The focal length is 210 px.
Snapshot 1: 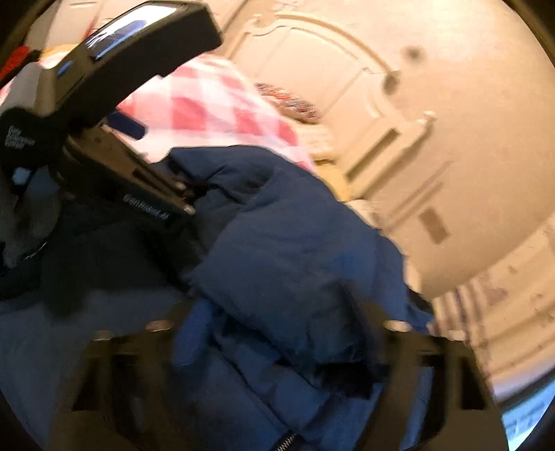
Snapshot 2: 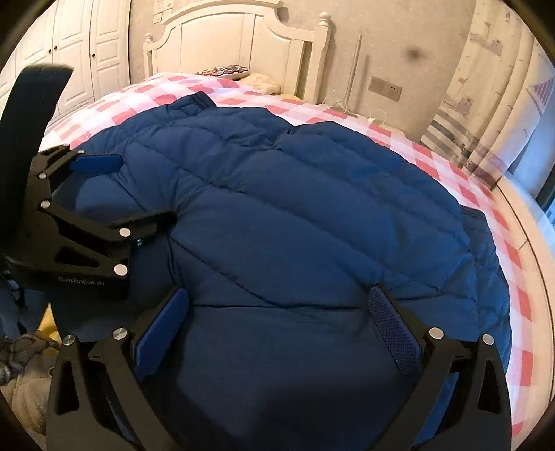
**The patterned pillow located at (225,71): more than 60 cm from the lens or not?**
Yep.

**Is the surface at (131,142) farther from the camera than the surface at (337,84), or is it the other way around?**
The surface at (337,84).

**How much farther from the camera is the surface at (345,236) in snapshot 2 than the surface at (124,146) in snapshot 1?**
6.0 cm.

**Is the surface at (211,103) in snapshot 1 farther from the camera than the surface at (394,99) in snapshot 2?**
Nope.

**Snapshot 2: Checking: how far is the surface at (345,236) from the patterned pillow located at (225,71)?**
105.7 cm.

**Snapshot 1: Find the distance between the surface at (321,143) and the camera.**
85.6 cm.

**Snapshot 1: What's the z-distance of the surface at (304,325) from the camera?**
9.5 cm.

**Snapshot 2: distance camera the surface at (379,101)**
87.7 cm.

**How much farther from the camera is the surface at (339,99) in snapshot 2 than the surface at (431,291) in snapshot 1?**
12.6 cm.

